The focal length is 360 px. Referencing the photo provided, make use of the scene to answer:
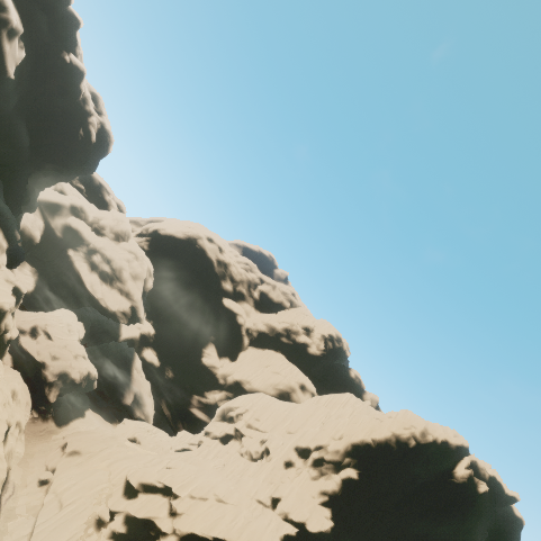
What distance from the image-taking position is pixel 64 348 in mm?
58001

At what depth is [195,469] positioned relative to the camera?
150 ft

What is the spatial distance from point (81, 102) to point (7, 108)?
51.1 feet

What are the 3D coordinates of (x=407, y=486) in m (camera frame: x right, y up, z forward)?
(16.39, -25.68, 42.89)

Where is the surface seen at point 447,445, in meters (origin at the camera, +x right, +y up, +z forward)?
(21.72, -21.50, 44.06)

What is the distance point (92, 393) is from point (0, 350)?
112ft

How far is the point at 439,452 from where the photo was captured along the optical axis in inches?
1736

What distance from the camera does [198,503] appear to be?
3834 cm

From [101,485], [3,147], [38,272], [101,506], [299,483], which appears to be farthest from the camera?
[38,272]

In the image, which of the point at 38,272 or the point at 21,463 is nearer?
the point at 21,463

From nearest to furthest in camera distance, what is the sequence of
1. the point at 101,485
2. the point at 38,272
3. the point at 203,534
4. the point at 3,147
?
the point at 203,534
the point at 101,485
the point at 3,147
the point at 38,272

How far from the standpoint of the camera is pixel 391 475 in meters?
43.1

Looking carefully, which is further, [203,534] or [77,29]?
[77,29]

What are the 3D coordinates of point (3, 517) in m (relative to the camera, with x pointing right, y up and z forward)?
(-25.42, -23.60, 35.12)

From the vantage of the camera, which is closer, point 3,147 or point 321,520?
point 321,520

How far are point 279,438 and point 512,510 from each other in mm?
33340

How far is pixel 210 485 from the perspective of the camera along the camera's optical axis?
41138 millimetres

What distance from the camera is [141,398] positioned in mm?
79359

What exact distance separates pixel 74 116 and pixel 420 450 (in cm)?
6948

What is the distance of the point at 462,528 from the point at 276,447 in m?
24.1

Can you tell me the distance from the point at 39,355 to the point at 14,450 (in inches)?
761

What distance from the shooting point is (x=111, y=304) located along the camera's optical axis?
75761 mm

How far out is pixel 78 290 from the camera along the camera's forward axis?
80.2 m
